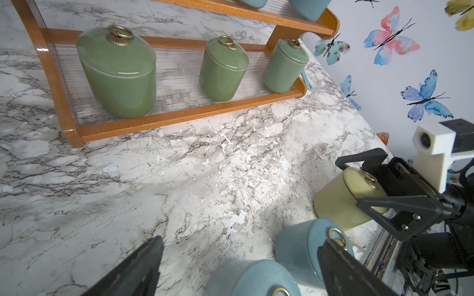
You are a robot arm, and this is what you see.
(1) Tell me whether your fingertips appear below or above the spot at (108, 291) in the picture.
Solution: In the picture, the fingertips are above the spot at (108, 291).
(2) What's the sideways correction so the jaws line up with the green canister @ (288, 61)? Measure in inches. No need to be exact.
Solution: Probably 4 inches to the right.
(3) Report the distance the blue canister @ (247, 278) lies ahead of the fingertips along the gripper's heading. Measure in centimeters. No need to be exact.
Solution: Roughly 2 centimeters.
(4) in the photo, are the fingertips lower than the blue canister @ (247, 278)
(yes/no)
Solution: No.
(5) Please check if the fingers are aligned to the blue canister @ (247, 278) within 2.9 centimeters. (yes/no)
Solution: No
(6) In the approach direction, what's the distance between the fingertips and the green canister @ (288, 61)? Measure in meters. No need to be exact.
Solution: About 0.33 meters along the axis.
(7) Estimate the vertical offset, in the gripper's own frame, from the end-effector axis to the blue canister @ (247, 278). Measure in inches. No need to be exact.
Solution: It's 3 inches down.
